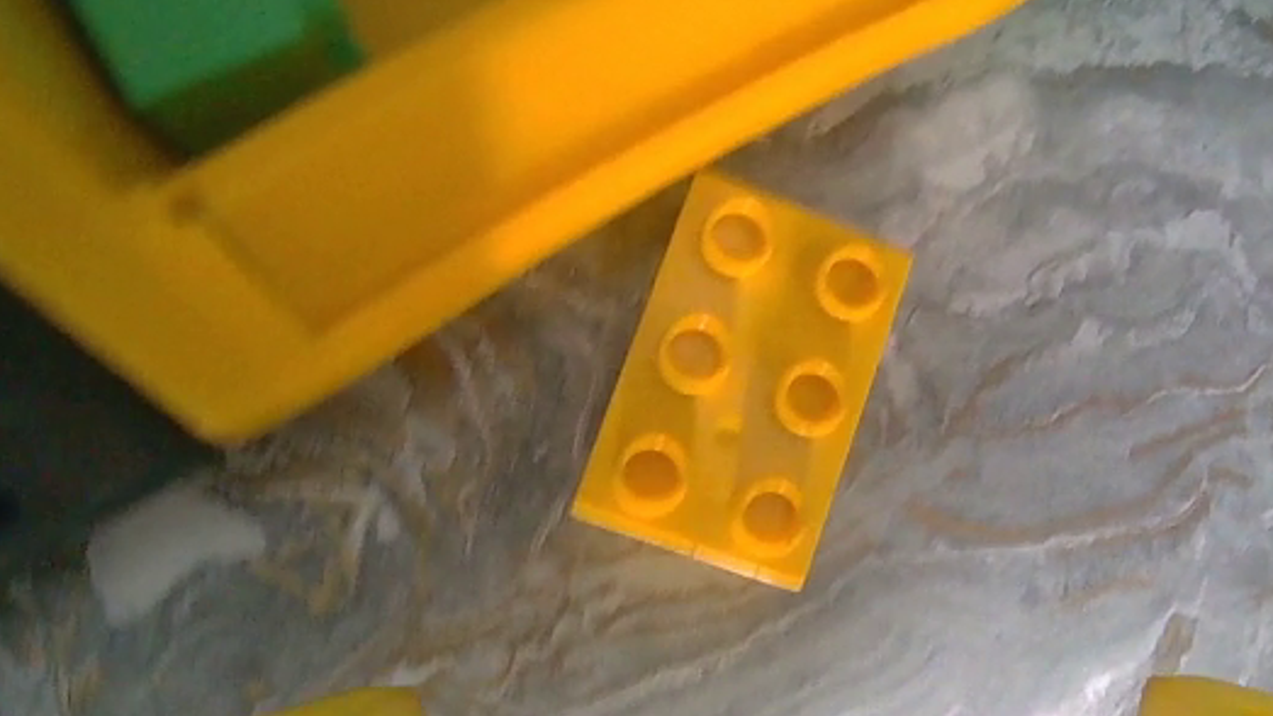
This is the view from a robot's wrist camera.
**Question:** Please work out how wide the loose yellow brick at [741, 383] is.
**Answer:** 32 mm

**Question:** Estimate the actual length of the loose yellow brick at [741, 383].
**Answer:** 48 mm

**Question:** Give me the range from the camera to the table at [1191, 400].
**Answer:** 159 mm

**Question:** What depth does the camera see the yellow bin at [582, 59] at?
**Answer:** 99 mm

